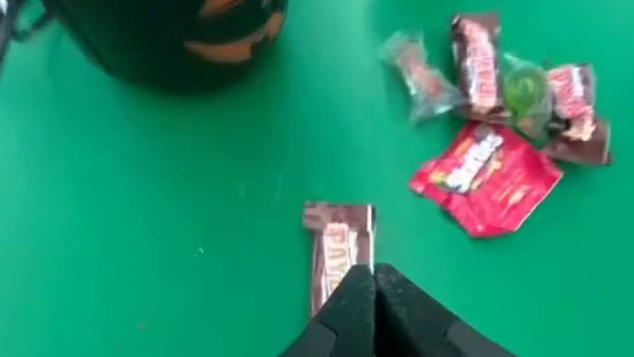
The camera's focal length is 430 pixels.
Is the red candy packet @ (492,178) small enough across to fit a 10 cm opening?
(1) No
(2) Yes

(2) Yes

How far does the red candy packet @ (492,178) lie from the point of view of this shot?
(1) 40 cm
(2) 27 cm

(2) 27 cm

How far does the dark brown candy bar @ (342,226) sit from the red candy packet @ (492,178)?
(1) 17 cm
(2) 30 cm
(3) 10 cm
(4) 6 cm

(3) 10 cm

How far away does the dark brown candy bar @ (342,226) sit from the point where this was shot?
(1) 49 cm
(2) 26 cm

(2) 26 cm

